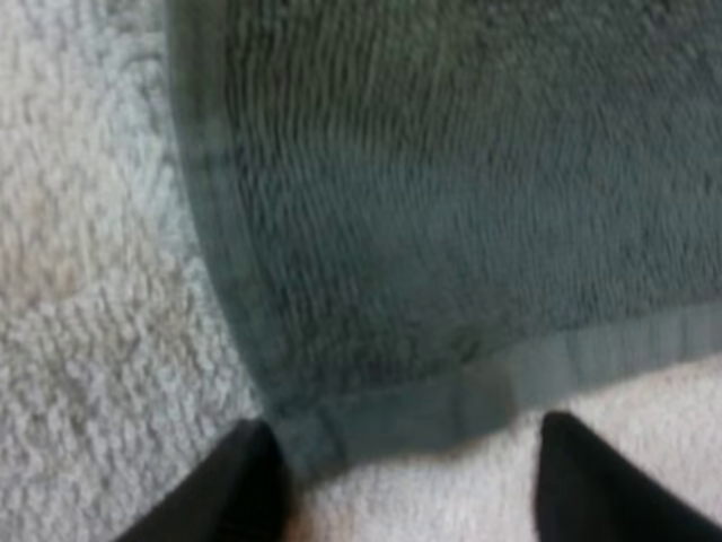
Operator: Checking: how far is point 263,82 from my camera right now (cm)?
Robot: 10.2 centimetres.
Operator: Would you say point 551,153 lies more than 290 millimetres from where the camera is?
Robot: No
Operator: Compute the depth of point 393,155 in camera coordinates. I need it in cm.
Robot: Approximately 11.3 centimetres.
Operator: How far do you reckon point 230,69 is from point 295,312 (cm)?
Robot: roughly 3.7 centimetres
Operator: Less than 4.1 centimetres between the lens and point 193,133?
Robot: No
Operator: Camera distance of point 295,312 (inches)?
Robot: Approximately 4.2 inches.
